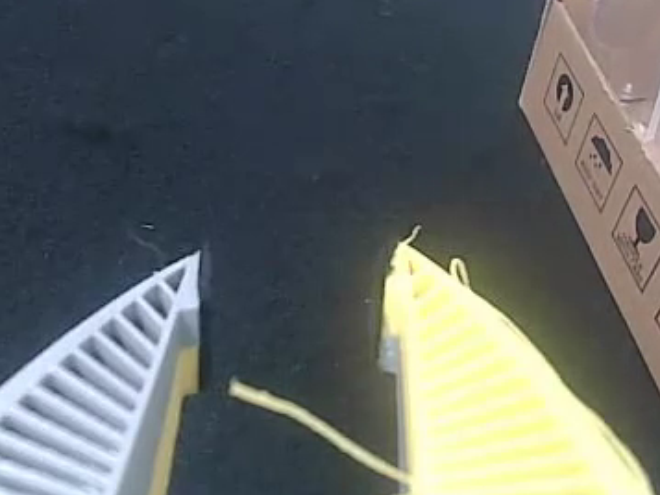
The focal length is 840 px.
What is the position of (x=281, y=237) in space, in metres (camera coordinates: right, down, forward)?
(-0.016, -0.003, 0.287)

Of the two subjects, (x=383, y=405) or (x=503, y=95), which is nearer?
(x=383, y=405)

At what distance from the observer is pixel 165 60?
13.60 inches

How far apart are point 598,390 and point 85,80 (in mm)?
222

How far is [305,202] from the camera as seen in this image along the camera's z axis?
299mm

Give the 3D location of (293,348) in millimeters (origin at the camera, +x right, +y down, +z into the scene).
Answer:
(-11, 30, 259)

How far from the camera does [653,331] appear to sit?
248 mm

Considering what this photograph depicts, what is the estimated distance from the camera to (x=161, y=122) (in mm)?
320

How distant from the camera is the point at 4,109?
31.6 centimetres

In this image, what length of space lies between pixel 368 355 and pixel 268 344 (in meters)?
0.030

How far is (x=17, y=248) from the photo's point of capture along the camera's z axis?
27.4cm

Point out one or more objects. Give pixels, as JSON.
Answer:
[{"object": "loose filament strand", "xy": [311, 423]}]

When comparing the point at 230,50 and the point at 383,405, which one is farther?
the point at 230,50

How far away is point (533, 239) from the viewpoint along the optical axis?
0.296 meters

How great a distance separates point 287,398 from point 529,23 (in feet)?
0.749

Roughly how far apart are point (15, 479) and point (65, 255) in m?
0.194

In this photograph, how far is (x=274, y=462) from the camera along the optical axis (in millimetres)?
235
